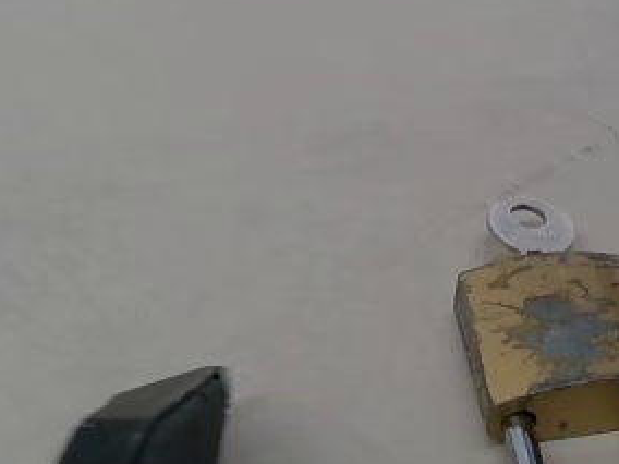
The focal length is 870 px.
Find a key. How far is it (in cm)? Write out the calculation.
Pixel: (530, 227)
Opposite edges: (489, 226), (572, 226)
Apparent size = 572 - 489 = 83 px
Real size: about 1.2 cm
Distance = focal length * real size / apparent size = 870 * 1.2 / 83 = 12.6 cm
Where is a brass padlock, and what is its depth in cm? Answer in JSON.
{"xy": [565, 343], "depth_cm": 10.0}
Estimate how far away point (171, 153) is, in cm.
13.9
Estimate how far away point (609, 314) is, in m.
0.103
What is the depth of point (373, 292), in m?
0.118
